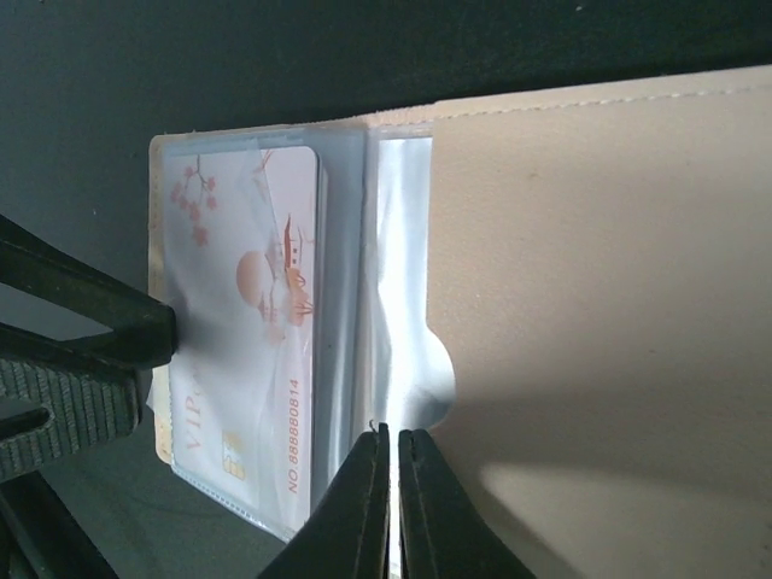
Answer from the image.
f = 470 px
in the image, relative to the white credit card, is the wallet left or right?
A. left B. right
B.

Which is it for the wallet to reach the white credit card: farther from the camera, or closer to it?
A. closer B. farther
B.

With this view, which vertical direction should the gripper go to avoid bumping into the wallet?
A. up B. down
B.

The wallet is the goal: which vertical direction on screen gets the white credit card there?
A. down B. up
A.

